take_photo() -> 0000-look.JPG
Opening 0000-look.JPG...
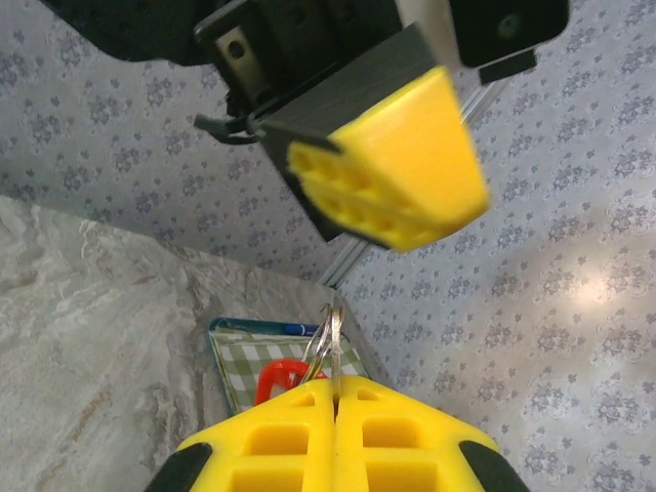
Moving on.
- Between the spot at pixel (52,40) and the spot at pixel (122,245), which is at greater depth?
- The spot at pixel (122,245)
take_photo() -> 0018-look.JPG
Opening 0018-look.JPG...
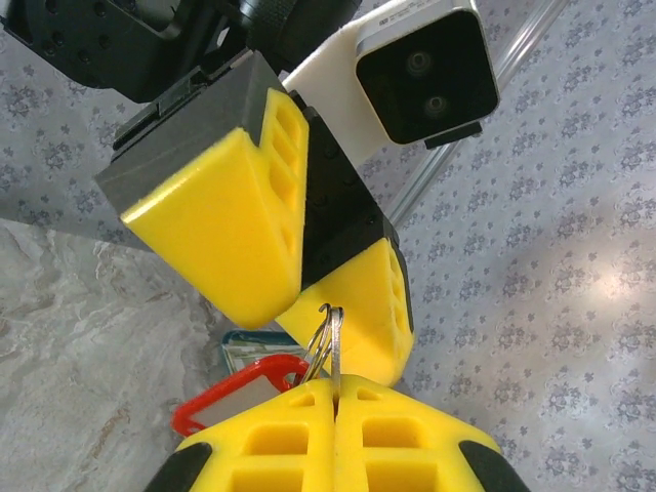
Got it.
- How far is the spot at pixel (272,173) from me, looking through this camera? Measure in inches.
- 3.7 in
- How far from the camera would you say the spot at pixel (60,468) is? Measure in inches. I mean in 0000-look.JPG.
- 14.5 in
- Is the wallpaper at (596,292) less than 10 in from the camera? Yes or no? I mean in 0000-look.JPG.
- No
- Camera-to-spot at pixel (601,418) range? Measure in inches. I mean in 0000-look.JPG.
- 21.0 in
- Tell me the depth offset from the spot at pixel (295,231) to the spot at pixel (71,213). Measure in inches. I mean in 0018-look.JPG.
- 23.0 in
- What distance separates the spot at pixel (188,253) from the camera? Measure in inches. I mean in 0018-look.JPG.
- 3.4 in
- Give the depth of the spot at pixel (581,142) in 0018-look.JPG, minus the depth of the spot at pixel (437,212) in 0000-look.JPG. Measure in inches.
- 21.7 in
